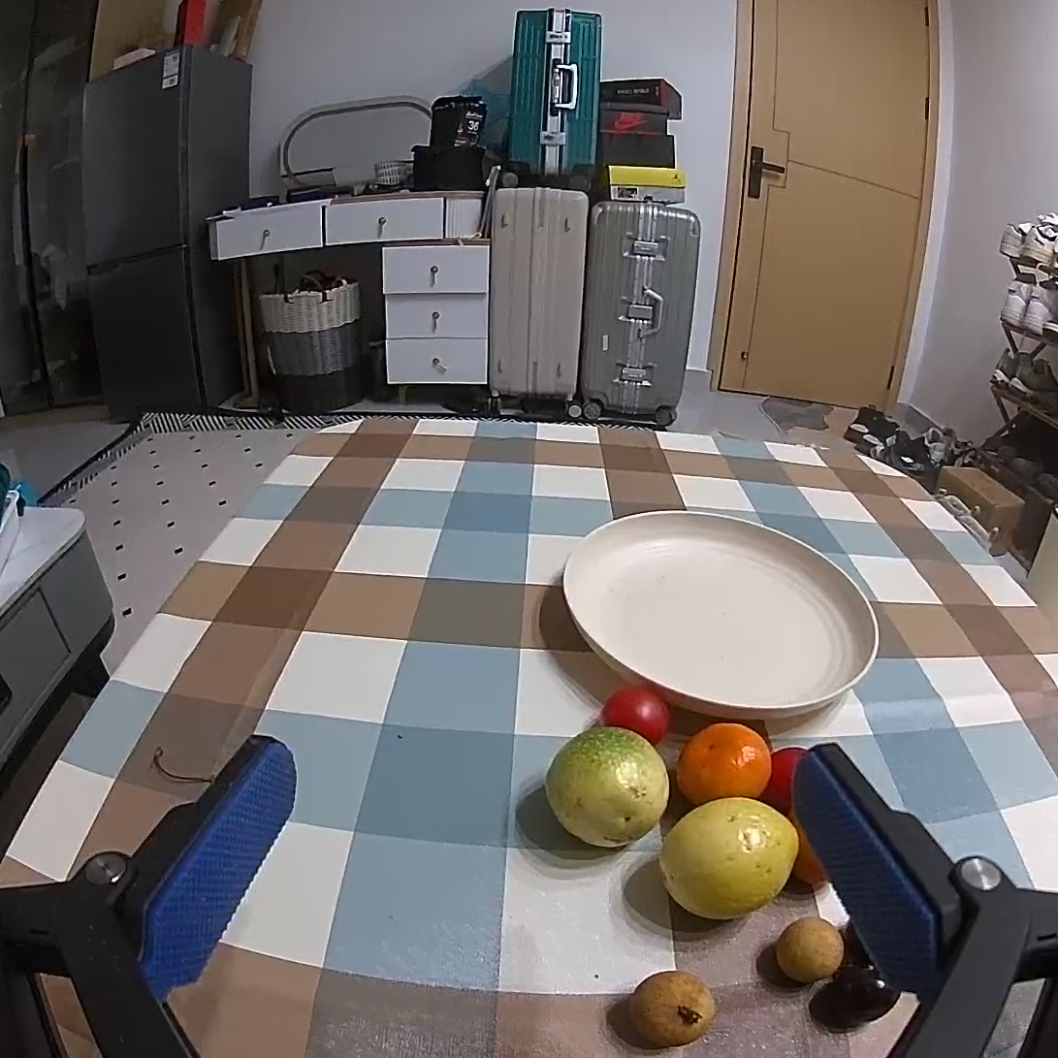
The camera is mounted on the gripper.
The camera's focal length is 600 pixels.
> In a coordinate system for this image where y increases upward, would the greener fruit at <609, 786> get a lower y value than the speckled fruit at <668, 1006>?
no
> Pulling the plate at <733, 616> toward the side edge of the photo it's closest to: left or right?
right
